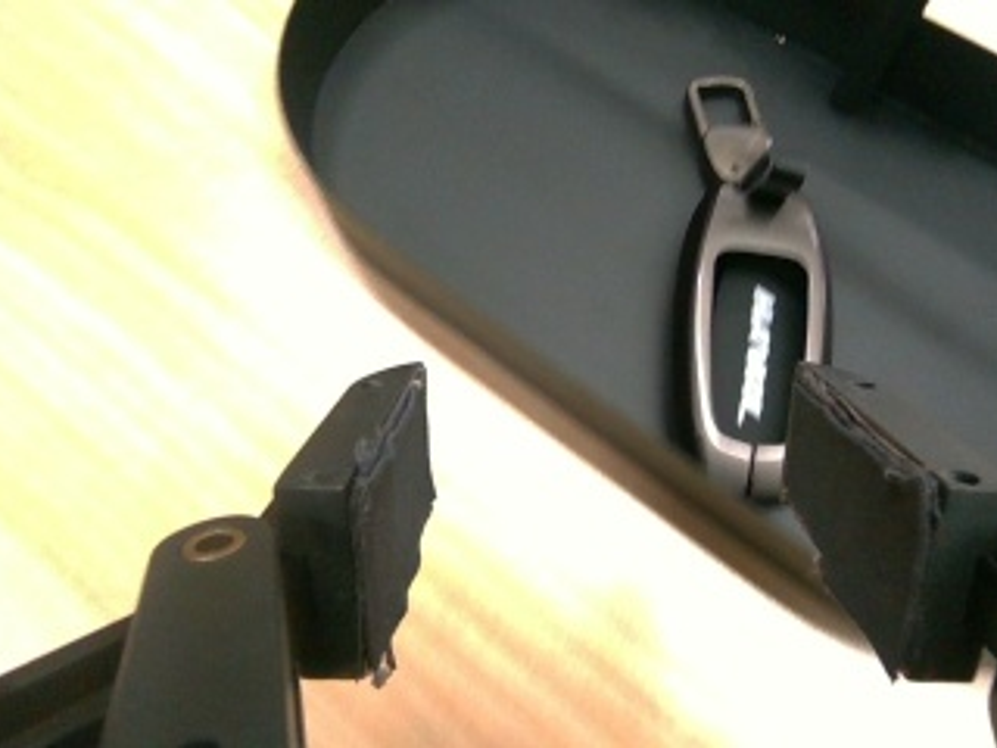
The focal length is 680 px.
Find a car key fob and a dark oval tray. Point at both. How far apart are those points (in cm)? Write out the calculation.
Car key fob: pixel (755, 263), depth ≈ 18.4 cm
Dark oval tray: pixel (490, 129), depth ≈ 21.7 cm
Difference in the image plane ≈ 8.9 cm
Depth difference = 21.7 - 18.4 = 3.3 cm
Distance = √(difference in the image plane² + depth difference²) = √(8.9² + 3.3²) = 9.5 cm
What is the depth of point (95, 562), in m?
0.166
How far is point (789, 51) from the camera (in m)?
0.229
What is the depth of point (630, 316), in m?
0.193
